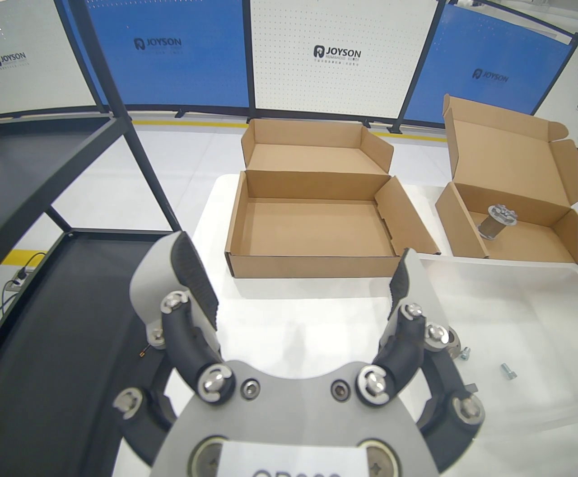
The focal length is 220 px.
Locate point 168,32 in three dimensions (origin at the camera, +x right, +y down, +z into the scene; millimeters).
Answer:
(-842, -1462, 1405)

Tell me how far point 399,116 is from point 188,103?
179.2cm

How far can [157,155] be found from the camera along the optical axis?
1.602 m

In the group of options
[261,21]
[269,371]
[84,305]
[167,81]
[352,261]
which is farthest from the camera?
[167,81]

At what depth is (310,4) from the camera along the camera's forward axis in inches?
50.54

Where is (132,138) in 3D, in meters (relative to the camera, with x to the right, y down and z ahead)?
(-0.319, -0.208, 0.427)

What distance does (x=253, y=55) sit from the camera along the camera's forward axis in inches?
58.55

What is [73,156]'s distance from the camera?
0.298 m

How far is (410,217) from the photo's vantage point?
388 mm

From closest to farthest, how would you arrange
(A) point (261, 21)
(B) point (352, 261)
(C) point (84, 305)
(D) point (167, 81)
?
1. (B) point (352, 261)
2. (C) point (84, 305)
3. (A) point (261, 21)
4. (D) point (167, 81)

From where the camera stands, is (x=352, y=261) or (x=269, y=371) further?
(x=352, y=261)

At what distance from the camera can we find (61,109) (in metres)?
1.813

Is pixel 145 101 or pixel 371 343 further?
pixel 145 101

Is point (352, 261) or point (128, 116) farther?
point (128, 116)

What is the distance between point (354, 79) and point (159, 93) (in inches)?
62.07

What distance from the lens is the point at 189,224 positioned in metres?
1.200

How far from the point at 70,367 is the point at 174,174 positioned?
4.390ft

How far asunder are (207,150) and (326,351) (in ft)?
5.880

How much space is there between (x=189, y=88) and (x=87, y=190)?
1.094 metres

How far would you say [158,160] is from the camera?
156.4 centimetres

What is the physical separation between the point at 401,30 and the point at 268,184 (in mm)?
1809

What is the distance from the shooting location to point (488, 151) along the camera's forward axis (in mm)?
487

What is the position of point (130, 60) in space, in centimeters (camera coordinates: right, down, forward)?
(-120.4, -136.9, 152.8)
